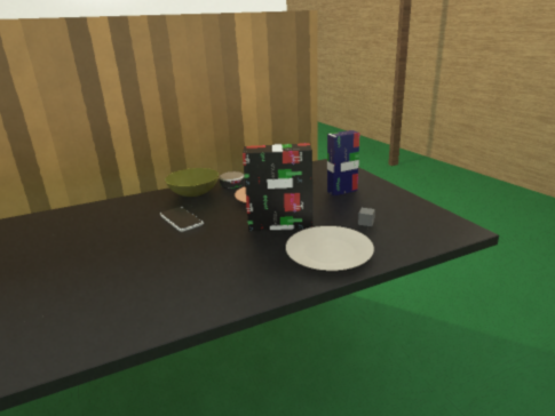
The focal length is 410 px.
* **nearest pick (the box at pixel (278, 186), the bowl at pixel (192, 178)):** the box
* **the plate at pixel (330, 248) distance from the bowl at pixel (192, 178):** 63.9 cm
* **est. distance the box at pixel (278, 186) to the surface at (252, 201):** 8.0 cm
